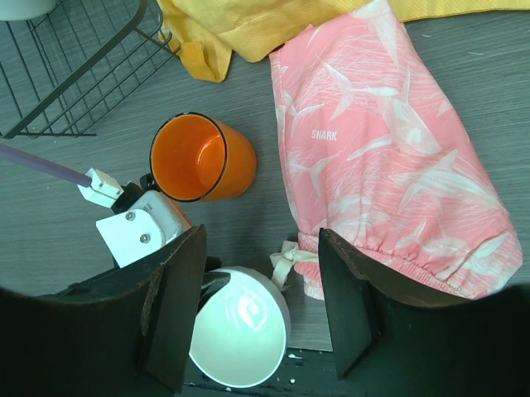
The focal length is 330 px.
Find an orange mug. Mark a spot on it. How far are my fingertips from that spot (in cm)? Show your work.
Where the fingertips would meet: pixel (260, 237), depth ≈ 14.9 cm
Orange mug: pixel (201, 160), depth ≈ 39.7 cm
Ahead = object depth - fingertip depth = 39.7 - 14.9 = 24.8 cm
Right of the fingertips ≈ -7.6 cm
Down from the fingertips ≈ -6.3 cm
Straight-line distance = √(ahead² + right² + down²) = √(24.8² + (-7.6)² + (-6.3)²) = 26.7 cm
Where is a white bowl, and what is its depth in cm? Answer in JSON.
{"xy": [242, 330], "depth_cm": 34.1}
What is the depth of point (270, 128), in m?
0.373
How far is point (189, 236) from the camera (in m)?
0.128
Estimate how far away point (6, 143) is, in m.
0.542
